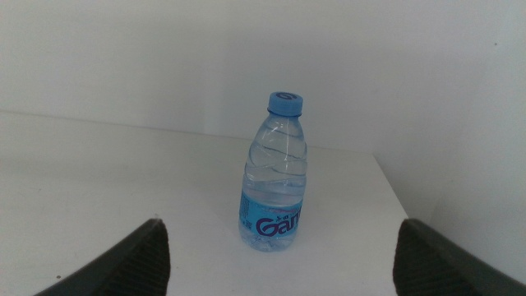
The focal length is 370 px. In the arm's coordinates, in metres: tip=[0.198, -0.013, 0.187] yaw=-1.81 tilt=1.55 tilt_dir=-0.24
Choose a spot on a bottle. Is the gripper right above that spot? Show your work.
Bottle: at (274, 177)
Going straight down, the gripper lands: below the picture
Error right in the picture ≈ 0.014 m
Error up in the picture ≈ 0.221 m
Picture right, in the arm's axes = (cos(yaw), sin(yaw)) = (cos(-1.81), sin(-1.81)) = (-0.237, -0.972)
Picture up, in the arm's axes = (-sin(yaw), cos(yaw)) = (0.972, -0.237)
Move = error right × picture right + error up × picture up = 0.014 × (-0.237, -0.972) + 0.221 × (0.972, -0.237) = (0.211, -0.066) m
Goal = tip + move = (0.198, -0.013) + (0.211, -0.066) = (0.409, -0.079) m
Length of the move = √(0.211² + (-0.066)²) = 0.221 m
Lined up (within 0.02 m)? 0.221 ≥ 0.02, so no
